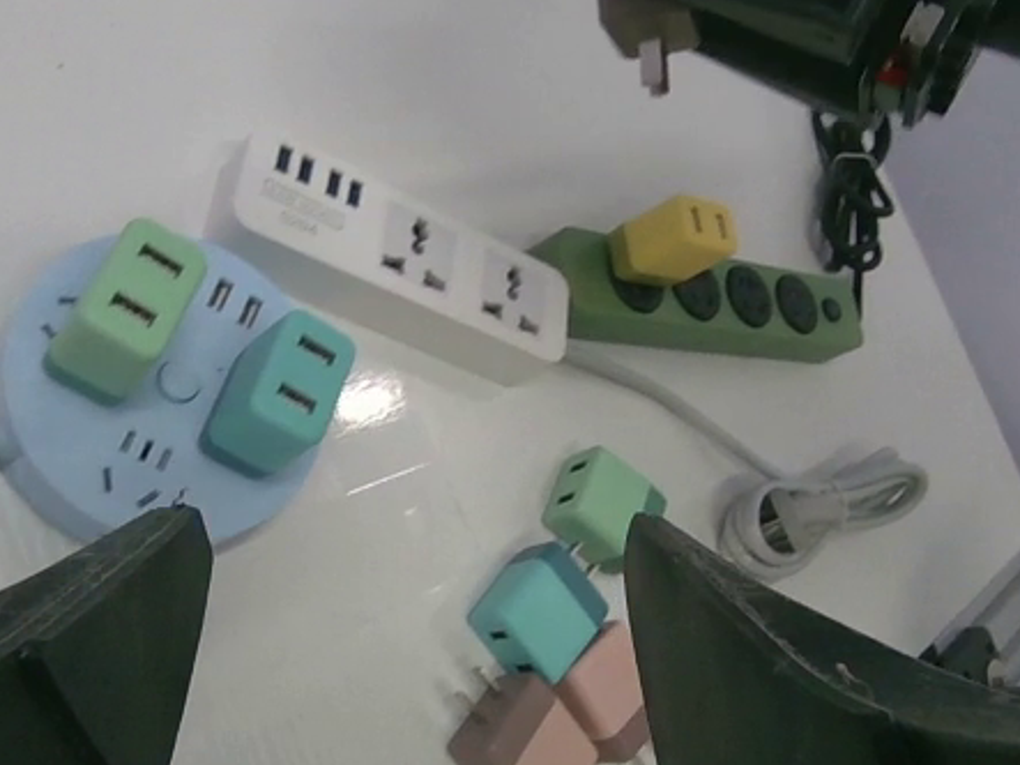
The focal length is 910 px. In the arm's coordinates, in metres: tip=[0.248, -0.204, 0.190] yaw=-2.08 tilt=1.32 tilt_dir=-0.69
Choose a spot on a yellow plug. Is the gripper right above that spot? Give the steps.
Yellow plug: at (687, 233)
Going straight down, the gripper lands at: (116, 644)
Offset right in the picture ≈ 0.198 m
Offset up in the picture ≈ 0.185 m
Picture right, in the arm's axes = (cos(yaw), sin(yaw)) = (cos(-2.08), sin(-2.08)) = (-0.487, -0.873)
Picture up, in the arm's axes = (-sin(yaw), cos(yaw)) = (0.873, -0.487)
Move = offset right × picture right + offset up × picture up = 0.198 × (-0.487, -0.873) + 0.185 × (0.873, -0.487) = (0.065, -0.263) m
Target = tip + move = (0.248, -0.204) + (0.065, -0.263) = (0.313, -0.467) m
Distance to move = √(0.065² + (-0.263)²) = 0.271 m
Lined up (within 0.02 m)? 0.271 ≥ 0.02, so no
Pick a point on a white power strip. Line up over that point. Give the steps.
White power strip: at (358, 250)
Going straight down, the gripper lands at: (116, 644)
Offset right in the picture ≈ 0.062 m
Offset up in the picture ≈ 0.151 m
Picture right, in the arm's axes = (cos(yaw), sin(yaw)) = (cos(-2.08), sin(-2.08)) = (-0.487, -0.873)
Picture up, in the arm's axes = (-sin(yaw), cos(yaw)) = (0.873, -0.487)
Move = offset right × picture right + offset up × picture up = 0.062 × (-0.487, -0.873) + 0.151 × (0.873, -0.487) = (0.102, -0.128) m
Target = tip + move = (0.248, -0.204) + (0.102, -0.128) = (0.350, -0.332) m
Distance to move = √(0.102² + (-0.128)²) = 0.164 m
Already lined up (within 0.02 m)? 0.164 ≥ 0.02, so no
